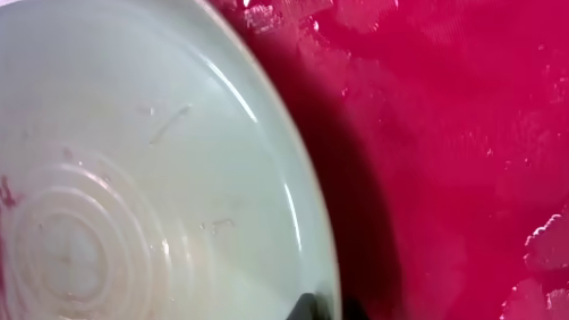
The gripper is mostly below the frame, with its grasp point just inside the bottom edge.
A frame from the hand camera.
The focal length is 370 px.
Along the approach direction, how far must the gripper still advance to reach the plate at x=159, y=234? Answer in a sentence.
For the fingertips to be even with the plate at x=159, y=234, the arm must advance 22mm.

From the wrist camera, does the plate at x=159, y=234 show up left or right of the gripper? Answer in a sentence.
From the hand's current position, the plate at x=159, y=234 is to the left.

